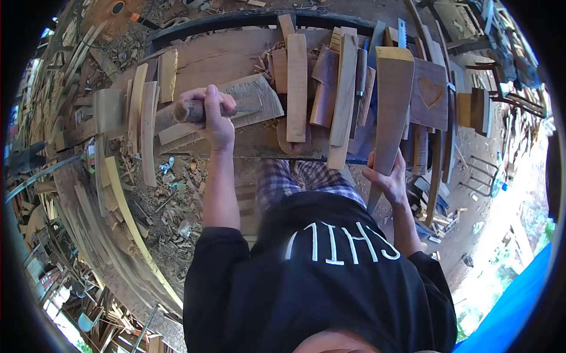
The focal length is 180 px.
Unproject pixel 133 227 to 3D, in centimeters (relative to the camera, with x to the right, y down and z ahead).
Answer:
(-159.1, 53.5, 139.2)

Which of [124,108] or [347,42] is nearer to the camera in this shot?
[347,42]

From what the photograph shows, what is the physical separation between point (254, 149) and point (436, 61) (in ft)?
2.482

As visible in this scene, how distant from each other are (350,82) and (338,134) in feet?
0.473

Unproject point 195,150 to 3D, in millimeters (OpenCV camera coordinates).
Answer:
(-289, -88, 544)

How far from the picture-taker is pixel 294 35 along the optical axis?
1.301ft

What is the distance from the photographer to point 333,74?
1.331 ft

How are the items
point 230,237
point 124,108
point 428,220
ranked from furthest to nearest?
point 428,220 > point 124,108 > point 230,237

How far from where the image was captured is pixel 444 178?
474 mm

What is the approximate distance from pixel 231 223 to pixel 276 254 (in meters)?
0.146

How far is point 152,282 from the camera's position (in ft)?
5.884

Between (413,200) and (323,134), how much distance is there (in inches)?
50.41

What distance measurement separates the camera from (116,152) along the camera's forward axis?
1.261 m

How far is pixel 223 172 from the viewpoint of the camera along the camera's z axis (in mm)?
301

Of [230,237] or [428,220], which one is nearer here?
[230,237]

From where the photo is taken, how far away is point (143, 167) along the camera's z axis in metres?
0.454

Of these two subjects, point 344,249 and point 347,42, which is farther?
point 347,42

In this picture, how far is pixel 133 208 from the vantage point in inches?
56.78

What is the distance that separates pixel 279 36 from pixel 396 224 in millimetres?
588

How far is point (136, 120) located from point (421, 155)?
94.3 cm

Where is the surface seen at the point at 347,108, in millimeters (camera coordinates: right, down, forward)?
(162, -174, 415)

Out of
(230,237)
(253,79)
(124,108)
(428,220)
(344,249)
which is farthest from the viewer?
(428,220)

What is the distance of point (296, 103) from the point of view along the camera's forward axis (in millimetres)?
441
